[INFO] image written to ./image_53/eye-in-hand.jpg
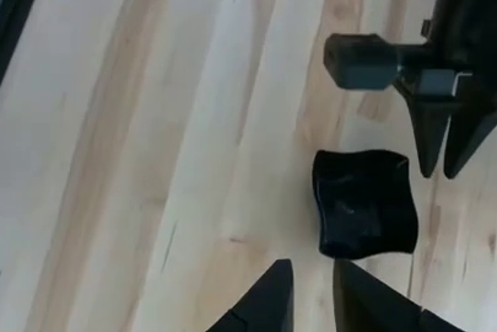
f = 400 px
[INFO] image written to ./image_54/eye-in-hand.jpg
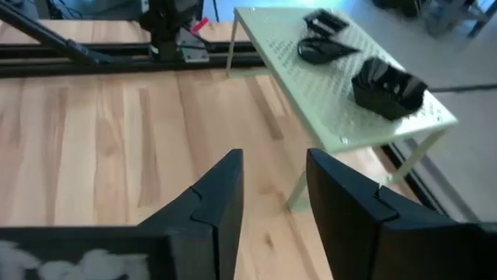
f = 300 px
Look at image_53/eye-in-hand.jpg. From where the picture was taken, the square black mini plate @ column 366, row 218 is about 34.4 centimeters away.
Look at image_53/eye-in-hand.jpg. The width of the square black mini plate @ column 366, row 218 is 8.4 centimeters.
